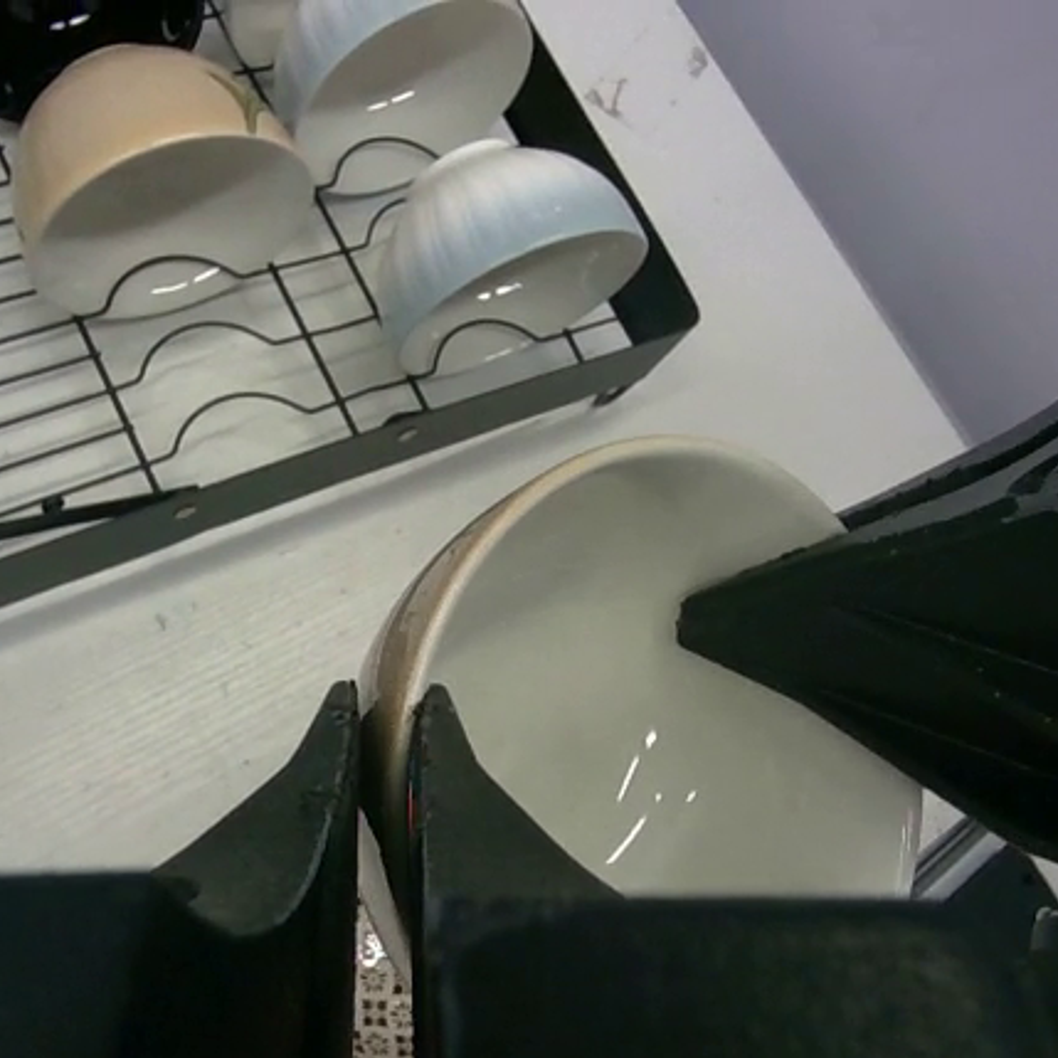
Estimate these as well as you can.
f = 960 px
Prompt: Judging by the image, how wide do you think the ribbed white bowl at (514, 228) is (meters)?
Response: About 0.107m.

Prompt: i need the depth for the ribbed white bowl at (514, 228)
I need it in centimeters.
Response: About 36.4cm.

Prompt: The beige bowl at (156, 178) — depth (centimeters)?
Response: About 34.9cm.

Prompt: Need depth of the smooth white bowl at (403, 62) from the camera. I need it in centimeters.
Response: About 39.9cm.

